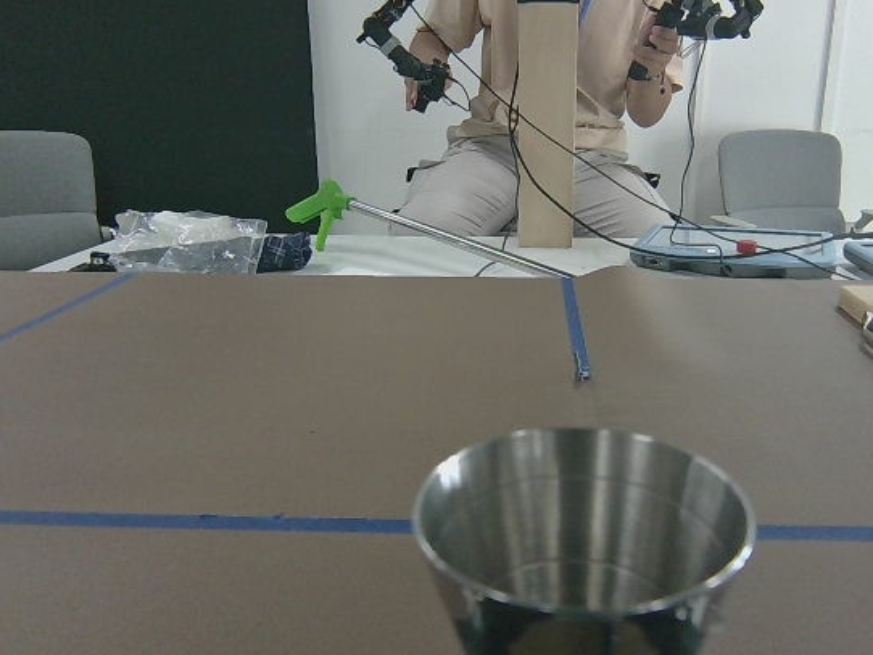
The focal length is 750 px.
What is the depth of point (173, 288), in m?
0.65
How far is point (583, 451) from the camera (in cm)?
13.6
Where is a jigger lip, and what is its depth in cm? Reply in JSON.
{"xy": [482, 591], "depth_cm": 10.0}
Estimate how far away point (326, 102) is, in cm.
243.3
